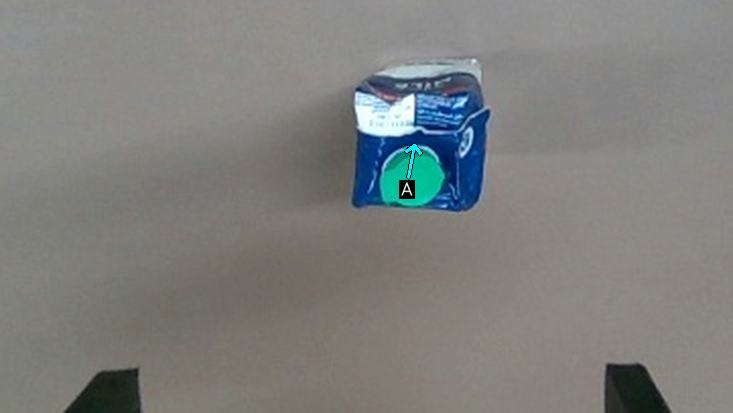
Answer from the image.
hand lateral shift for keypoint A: right by 0.8 centimeters
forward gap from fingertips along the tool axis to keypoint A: 26.2 centimeters
